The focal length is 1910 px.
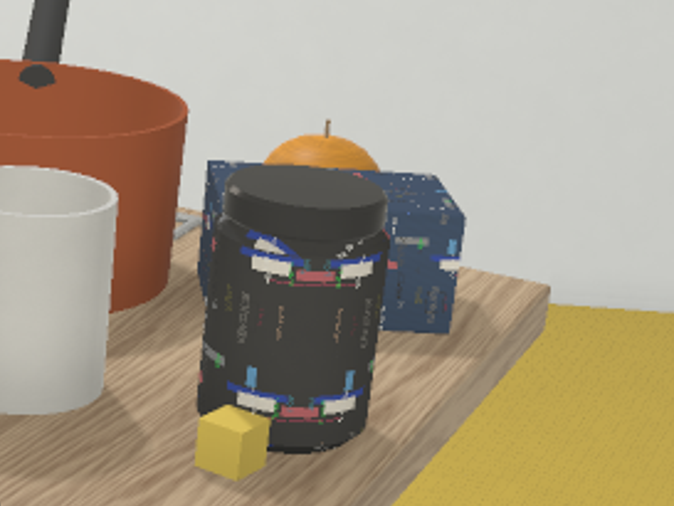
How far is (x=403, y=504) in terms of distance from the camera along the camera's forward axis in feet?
9.68

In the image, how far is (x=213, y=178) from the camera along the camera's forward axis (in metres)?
1.00

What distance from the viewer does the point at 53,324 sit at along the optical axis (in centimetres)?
82.8

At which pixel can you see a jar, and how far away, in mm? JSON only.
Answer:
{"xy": [295, 302], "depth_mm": 803}

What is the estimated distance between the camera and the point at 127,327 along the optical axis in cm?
95.9

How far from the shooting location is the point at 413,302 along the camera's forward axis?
3.261ft
